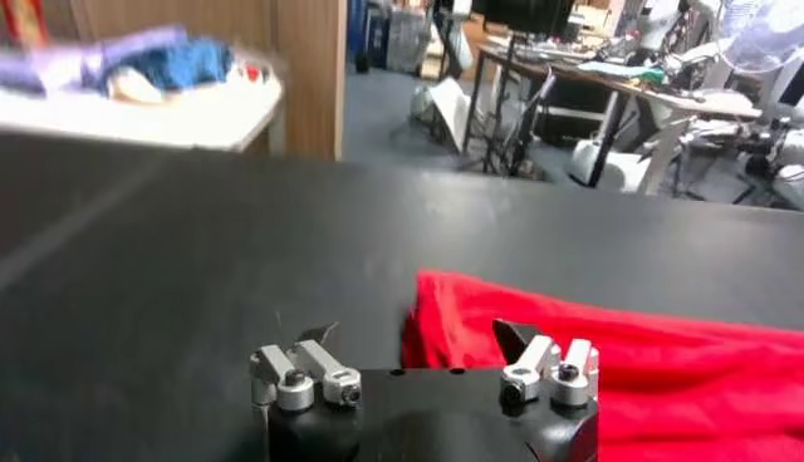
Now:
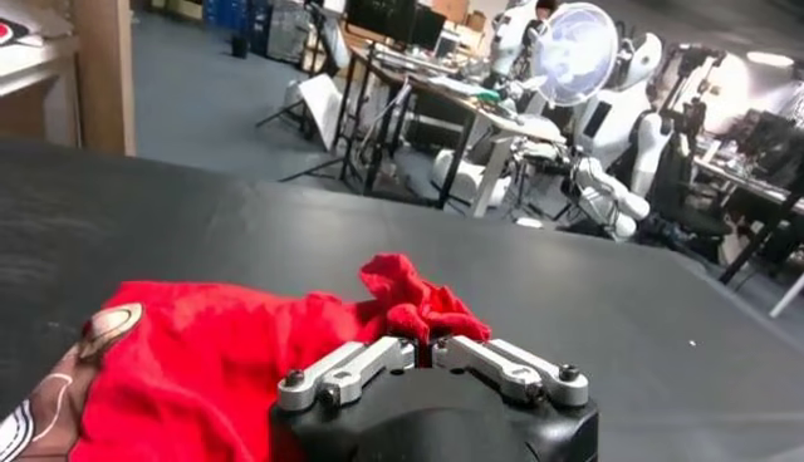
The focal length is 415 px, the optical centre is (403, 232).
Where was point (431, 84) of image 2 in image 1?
[580, 71]
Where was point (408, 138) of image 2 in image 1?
[537, 133]
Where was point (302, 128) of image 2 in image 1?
[432, 134]
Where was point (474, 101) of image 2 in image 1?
[636, 82]
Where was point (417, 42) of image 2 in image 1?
[543, 31]
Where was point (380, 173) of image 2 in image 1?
[519, 171]
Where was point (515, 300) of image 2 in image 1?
out of view
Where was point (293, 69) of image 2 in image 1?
[414, 78]
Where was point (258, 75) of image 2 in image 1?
[382, 88]
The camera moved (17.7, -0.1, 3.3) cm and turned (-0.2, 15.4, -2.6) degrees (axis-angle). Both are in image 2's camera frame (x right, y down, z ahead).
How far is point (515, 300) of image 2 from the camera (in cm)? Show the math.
Same point in image 1: out of view, so can't triangulate
Depth by eye ≈ 45.8 cm
